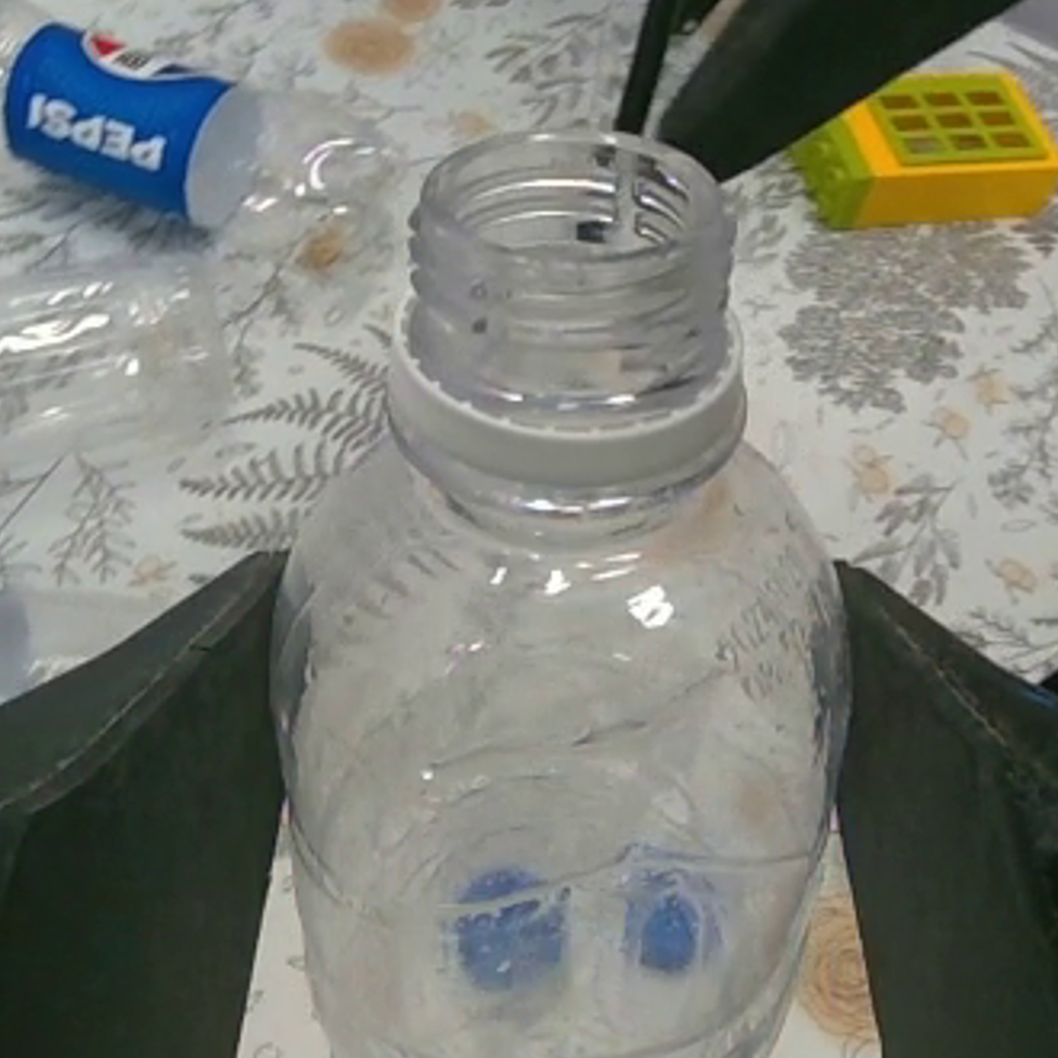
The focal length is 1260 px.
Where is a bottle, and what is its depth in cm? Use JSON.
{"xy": [559, 649], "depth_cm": 10.9}
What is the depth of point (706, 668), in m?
0.112
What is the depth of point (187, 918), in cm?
10.5
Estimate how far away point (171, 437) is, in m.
0.439
